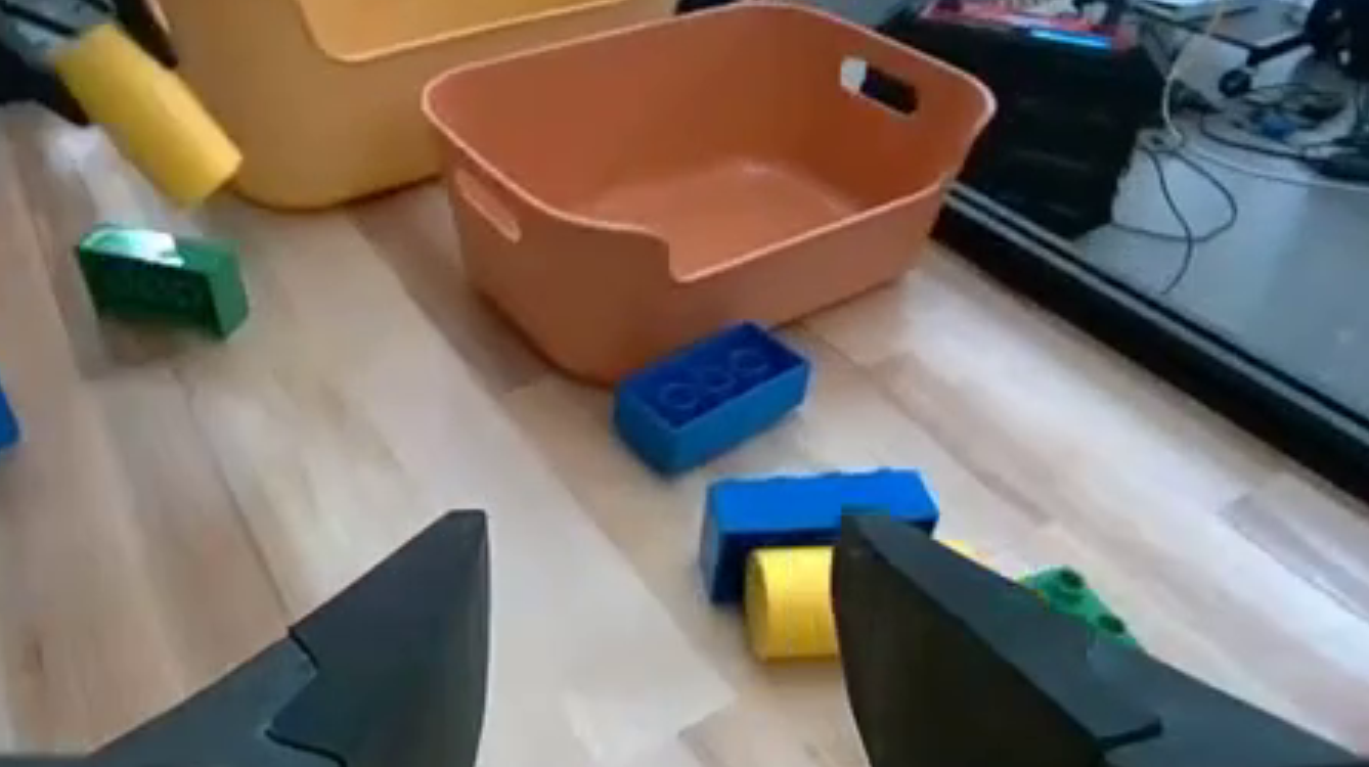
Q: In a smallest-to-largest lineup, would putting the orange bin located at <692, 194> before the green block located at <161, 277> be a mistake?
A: yes
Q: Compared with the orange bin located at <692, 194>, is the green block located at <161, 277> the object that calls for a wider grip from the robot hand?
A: no
